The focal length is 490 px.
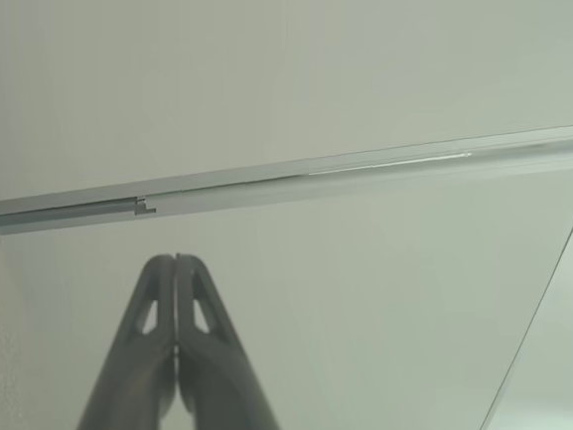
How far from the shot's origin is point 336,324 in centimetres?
97.5

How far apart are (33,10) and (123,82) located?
0.136 meters

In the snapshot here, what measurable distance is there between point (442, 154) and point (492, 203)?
0.149 metres

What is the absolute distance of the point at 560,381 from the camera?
1.231 metres

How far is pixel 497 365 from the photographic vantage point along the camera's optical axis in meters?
1.155

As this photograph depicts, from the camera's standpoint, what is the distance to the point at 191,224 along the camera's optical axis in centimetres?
77.8

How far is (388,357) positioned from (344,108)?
0.579m

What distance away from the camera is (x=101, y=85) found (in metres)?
0.605

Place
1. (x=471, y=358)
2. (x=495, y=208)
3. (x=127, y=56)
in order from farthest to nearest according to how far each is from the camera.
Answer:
(x=471, y=358), (x=495, y=208), (x=127, y=56)

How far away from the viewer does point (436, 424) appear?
124.2 cm

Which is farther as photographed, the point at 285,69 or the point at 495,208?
the point at 495,208

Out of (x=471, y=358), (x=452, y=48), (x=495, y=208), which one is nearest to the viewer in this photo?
(x=452, y=48)

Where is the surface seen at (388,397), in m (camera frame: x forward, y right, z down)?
(1.147, 0.224, 0.412)

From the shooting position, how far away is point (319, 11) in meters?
0.628

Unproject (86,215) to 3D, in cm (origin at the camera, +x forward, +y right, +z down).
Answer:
(71.9, -31.1, 0.0)

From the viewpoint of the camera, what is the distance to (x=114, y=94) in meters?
0.616

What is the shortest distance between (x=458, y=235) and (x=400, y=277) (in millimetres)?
120

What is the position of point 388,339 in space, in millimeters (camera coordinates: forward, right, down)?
(1033, 199, 251)

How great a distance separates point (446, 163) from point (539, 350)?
1.854 ft

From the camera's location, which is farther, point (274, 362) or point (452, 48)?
point (274, 362)

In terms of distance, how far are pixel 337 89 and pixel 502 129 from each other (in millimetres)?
274

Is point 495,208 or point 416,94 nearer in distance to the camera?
point 416,94

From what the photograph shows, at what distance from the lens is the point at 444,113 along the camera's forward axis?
0.766 m
